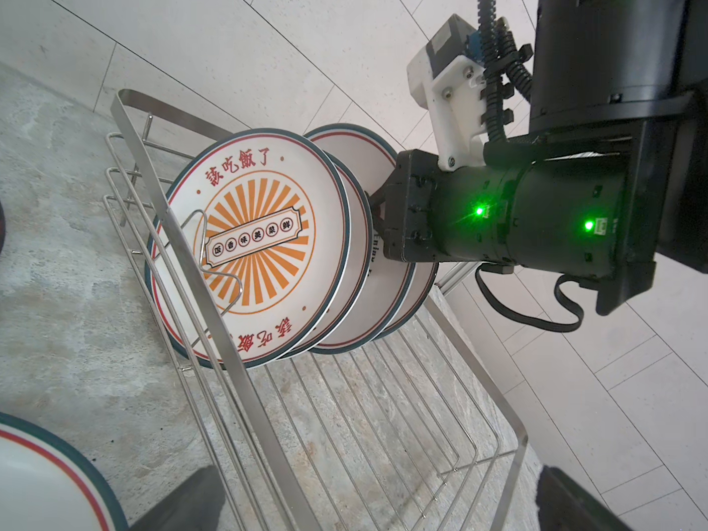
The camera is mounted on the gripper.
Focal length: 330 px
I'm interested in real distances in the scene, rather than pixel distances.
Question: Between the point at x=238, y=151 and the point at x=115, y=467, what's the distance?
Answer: 22.7 centimeters

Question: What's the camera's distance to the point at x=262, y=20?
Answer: 45.6 centimeters

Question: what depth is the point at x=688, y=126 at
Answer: 13.0 centimeters

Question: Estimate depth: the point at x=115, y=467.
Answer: 20.7 centimeters

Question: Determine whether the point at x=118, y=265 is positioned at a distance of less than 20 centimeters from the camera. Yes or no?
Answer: no

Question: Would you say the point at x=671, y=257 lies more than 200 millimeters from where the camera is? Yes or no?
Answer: no

